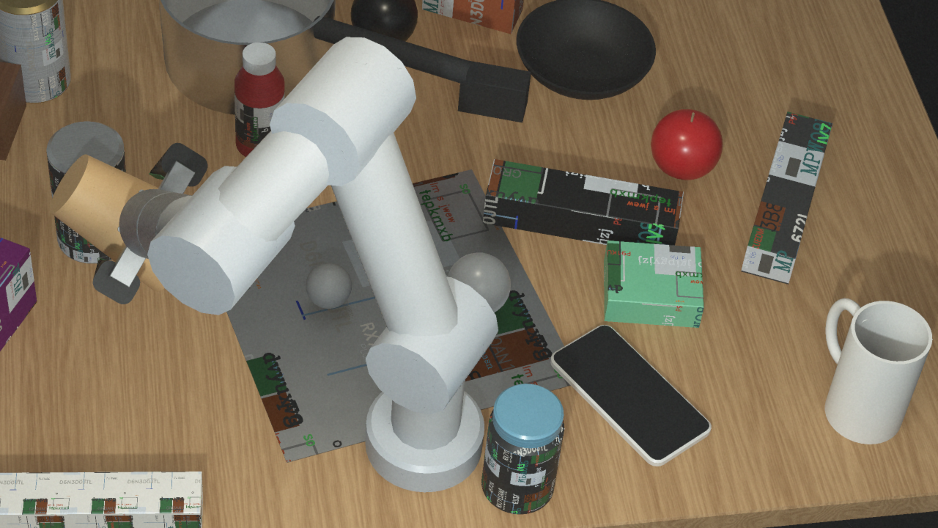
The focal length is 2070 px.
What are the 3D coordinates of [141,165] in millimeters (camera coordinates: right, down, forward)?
(-307, -92, 1945)

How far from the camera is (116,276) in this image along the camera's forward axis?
167.3 centimetres

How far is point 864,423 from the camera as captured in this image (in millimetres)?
1768

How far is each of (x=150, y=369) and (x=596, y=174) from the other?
0.47 meters

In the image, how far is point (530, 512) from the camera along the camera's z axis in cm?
170.9

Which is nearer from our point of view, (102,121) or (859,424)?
(859,424)

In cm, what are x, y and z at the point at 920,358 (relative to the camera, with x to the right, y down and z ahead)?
(37.3, 7.8, 171.1)

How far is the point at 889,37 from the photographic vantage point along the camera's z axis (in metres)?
2.13

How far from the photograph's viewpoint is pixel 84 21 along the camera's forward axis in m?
2.07

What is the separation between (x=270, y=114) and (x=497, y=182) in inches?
8.64

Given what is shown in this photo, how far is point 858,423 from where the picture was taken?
5.809ft

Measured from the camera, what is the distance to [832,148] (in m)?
2.02

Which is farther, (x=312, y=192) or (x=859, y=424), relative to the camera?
(x=859, y=424)

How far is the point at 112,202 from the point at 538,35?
1.777 feet

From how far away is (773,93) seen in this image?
6.783ft

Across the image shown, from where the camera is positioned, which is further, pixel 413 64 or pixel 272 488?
pixel 413 64

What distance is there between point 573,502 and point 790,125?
475 millimetres
